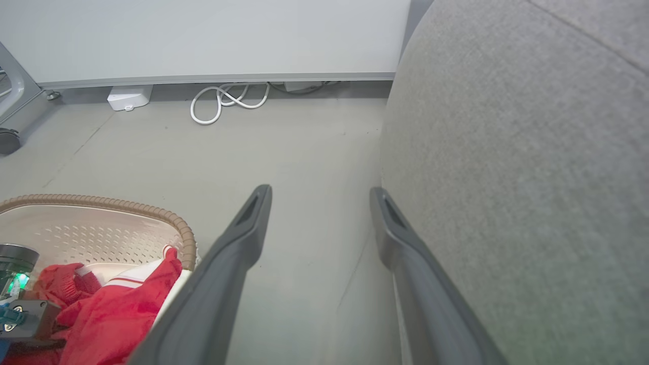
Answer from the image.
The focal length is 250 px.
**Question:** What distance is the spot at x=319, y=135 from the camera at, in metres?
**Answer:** Somewhere near 0.557 metres.

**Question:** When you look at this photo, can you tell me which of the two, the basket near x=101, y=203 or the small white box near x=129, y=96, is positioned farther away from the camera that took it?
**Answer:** Farther: the small white box

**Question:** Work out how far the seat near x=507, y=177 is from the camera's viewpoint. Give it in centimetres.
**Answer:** I'd say 10.1 centimetres.

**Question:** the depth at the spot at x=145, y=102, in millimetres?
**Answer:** Looks like 650 millimetres.

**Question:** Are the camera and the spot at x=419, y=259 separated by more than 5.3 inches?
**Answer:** nope

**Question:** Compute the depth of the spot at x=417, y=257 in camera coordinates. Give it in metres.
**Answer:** That's 0.070 metres.

